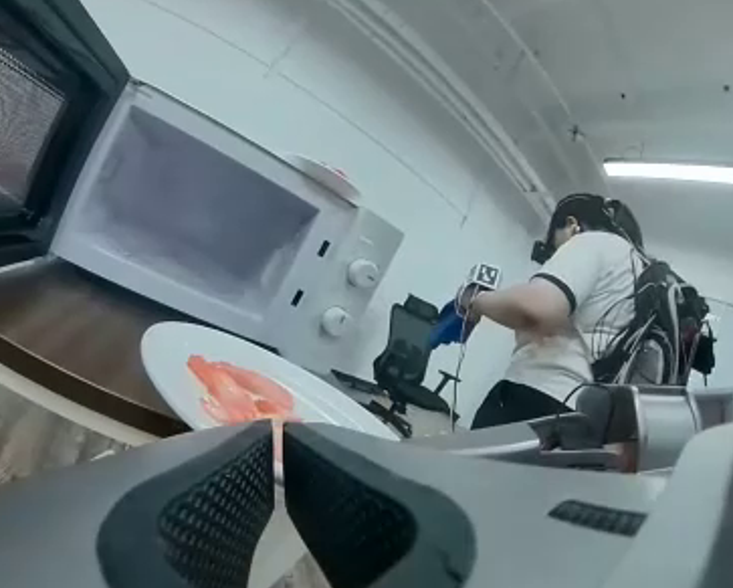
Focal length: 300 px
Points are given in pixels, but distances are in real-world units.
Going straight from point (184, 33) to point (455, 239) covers 3.14 metres.
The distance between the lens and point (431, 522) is 0.06 metres.
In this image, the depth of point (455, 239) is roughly 3.32 metres.
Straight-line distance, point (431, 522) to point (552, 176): 4.27 metres.
